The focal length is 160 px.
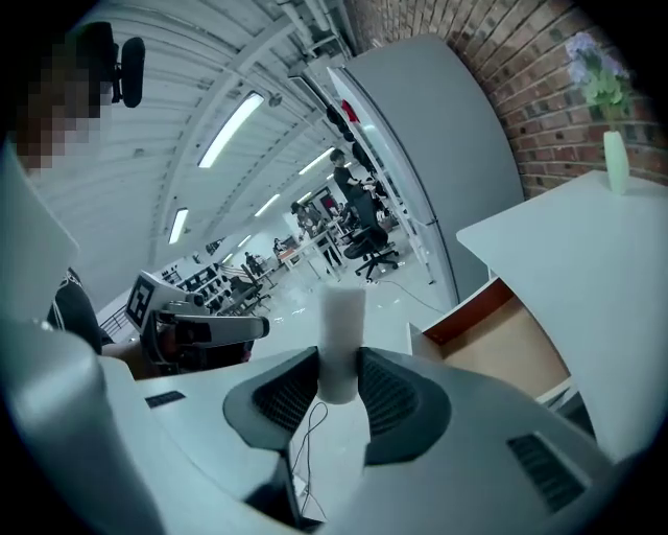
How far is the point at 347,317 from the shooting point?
0.101 metres

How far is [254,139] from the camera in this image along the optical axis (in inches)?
85.72

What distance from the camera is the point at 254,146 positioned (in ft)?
7.741

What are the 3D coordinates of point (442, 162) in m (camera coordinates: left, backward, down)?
(-0.458, -0.516, -0.451)

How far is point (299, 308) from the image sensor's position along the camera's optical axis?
8.333ft

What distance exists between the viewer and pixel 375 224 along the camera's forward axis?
75.09 inches

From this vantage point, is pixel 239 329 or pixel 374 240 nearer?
pixel 239 329

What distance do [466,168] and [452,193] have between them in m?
0.133

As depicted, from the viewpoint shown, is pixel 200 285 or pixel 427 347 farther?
pixel 200 285

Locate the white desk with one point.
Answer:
(585, 262)

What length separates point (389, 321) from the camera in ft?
4.299

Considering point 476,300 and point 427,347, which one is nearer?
point 476,300

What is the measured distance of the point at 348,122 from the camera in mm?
930

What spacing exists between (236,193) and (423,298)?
13.991 ft

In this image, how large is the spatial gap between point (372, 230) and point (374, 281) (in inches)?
26.28

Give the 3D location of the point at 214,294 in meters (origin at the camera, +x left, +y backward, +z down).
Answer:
(3.210, -3.570, 0.693)

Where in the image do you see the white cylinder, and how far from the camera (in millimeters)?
(341, 344), 100 millimeters

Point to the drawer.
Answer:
(501, 344)

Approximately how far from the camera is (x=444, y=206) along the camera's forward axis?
596mm

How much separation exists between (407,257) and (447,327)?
1.815m
